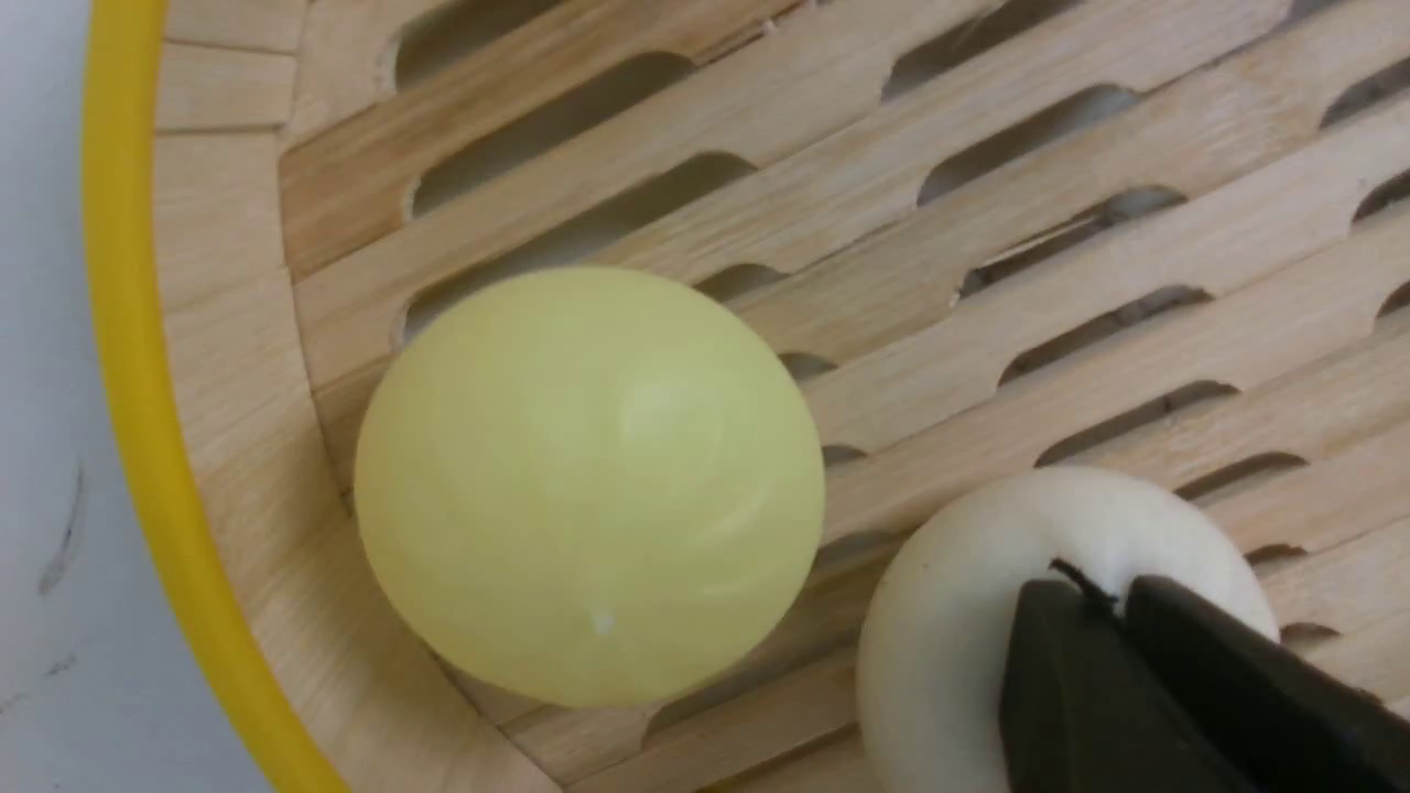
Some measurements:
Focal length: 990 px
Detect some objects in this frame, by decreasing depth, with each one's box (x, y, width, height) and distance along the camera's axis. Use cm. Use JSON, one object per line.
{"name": "round bamboo tray", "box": [84, 0, 1326, 793], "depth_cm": 13.1}
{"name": "yellow round ball", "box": [355, 268, 469, 439], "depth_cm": 10.5}

